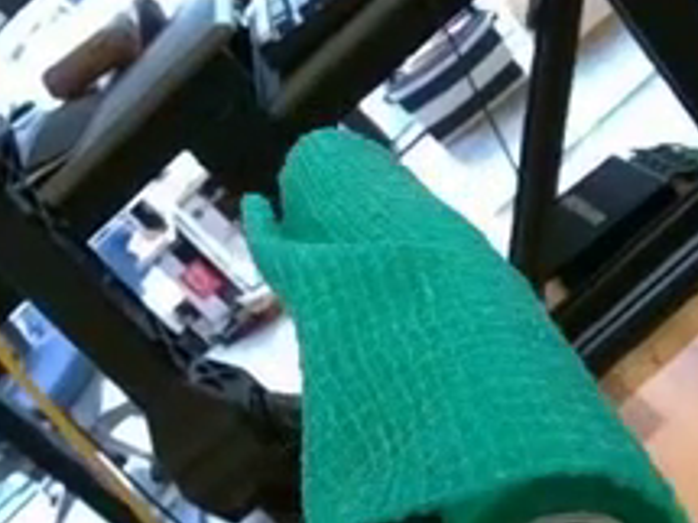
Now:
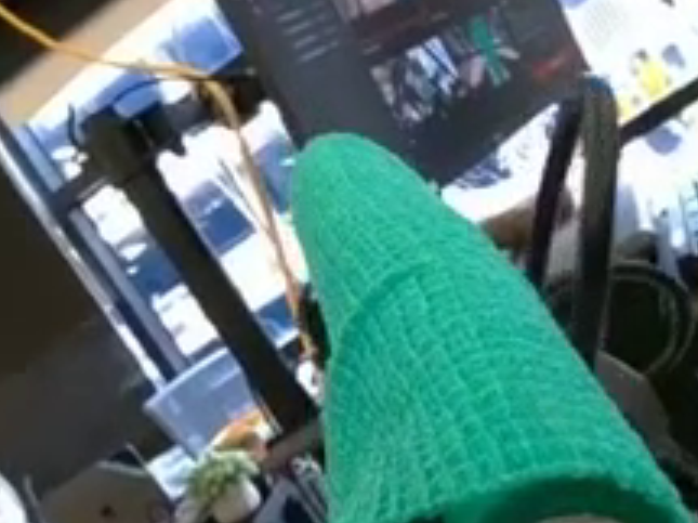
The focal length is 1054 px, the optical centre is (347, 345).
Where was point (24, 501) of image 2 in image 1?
out of view
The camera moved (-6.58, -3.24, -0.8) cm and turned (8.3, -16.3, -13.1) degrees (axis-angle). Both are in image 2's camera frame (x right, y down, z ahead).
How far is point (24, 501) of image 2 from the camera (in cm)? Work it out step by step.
In image 1: out of view, so can't triangulate
Depth ≈ 366.7 cm
